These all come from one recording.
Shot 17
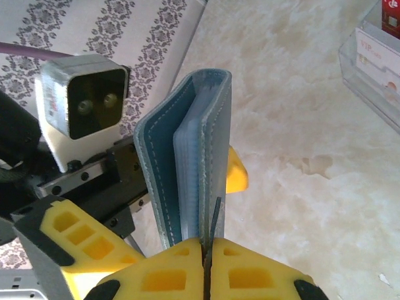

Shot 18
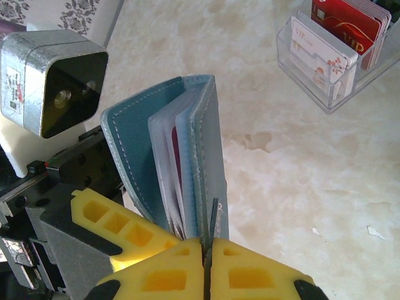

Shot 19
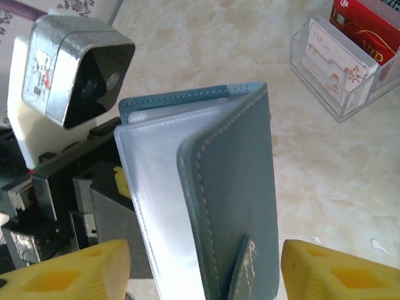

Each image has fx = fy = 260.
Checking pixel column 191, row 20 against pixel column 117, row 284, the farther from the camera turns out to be pixel column 191, row 20.
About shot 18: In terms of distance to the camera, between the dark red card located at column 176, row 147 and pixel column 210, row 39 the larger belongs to pixel column 210, row 39.
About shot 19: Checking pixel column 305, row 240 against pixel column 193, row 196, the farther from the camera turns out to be pixel column 305, row 240.
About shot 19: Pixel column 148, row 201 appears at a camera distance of 9.6 cm.
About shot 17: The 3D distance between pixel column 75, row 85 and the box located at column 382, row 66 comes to 26.5 cm.
